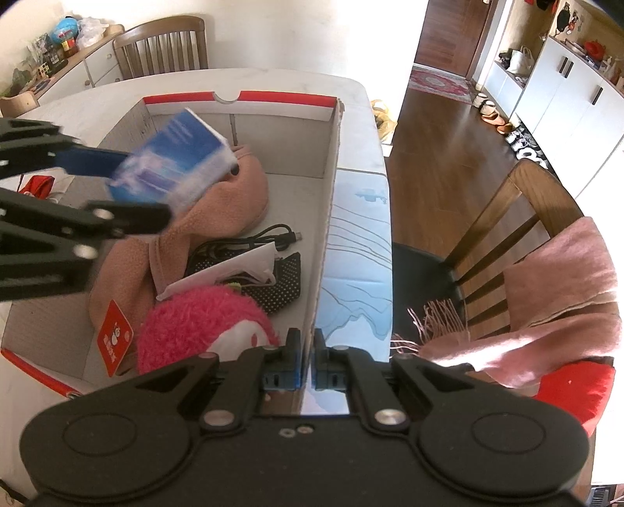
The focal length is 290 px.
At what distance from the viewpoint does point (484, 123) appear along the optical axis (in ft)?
5.743

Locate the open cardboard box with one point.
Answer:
(332,203)

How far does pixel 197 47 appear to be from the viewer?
0.842m

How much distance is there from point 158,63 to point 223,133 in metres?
1.137

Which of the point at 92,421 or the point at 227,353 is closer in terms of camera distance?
the point at 92,421

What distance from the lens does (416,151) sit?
1477 millimetres

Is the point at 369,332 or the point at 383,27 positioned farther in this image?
the point at 383,27

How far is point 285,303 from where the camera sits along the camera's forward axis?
23.8cm

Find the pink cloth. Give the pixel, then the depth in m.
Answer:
[234,195], 0.243 m

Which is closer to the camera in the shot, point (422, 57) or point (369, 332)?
point (369, 332)

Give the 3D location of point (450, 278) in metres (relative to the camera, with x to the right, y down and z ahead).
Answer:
(0.348, 0.023, 0.649)

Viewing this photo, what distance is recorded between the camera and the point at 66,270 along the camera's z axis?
0.263 ft

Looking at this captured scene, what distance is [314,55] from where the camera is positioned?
972 mm

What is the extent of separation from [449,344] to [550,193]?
13.93 inches

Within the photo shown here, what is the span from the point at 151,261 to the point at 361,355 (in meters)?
0.185

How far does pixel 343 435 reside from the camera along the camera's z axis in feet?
0.173

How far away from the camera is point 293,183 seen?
0.315 meters

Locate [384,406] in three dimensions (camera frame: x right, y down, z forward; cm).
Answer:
(1.8, 3.2, 6.1)

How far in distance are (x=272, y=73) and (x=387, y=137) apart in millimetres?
1056
